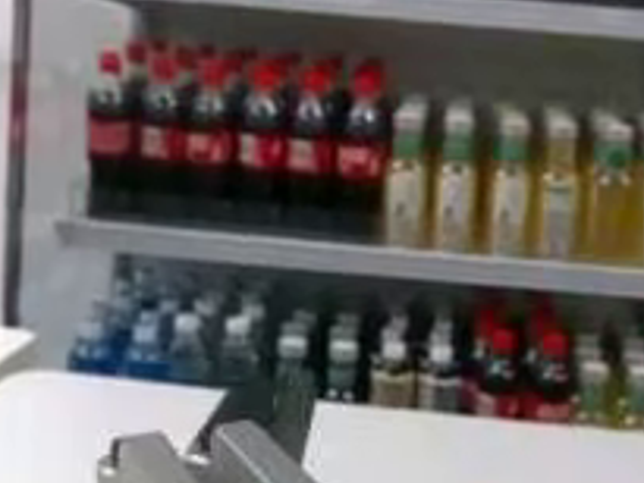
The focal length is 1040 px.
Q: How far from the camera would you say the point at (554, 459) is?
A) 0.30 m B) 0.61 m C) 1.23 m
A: B) 0.61 m
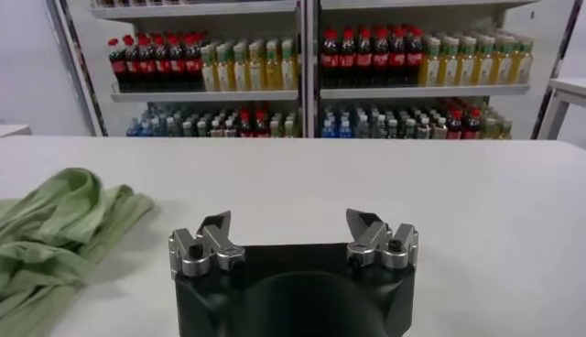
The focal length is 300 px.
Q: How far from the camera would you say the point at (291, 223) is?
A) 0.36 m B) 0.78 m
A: A) 0.36 m
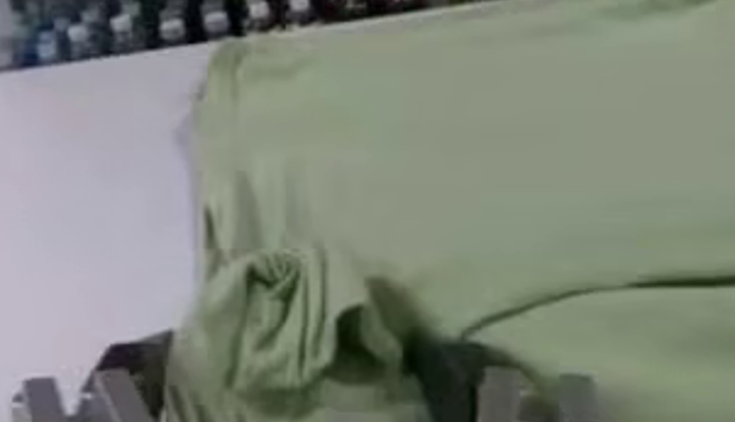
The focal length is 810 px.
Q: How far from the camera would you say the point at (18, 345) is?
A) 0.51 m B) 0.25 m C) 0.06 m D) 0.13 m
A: B) 0.25 m
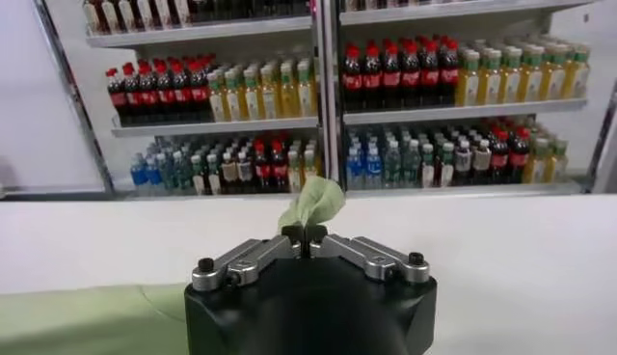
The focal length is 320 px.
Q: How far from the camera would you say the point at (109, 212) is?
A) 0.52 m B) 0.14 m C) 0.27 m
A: A) 0.52 m
